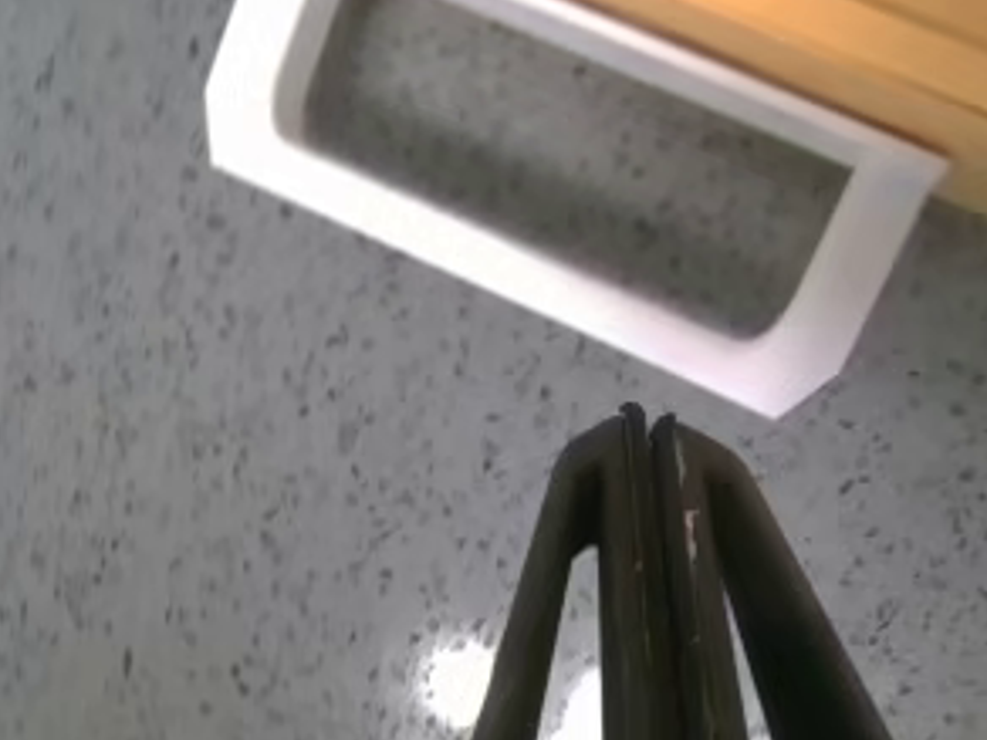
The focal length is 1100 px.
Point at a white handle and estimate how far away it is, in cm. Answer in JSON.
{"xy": [765, 373], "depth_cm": 21.8}
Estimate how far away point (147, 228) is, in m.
0.28
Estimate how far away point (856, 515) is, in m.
0.26
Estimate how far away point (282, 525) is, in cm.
28.8
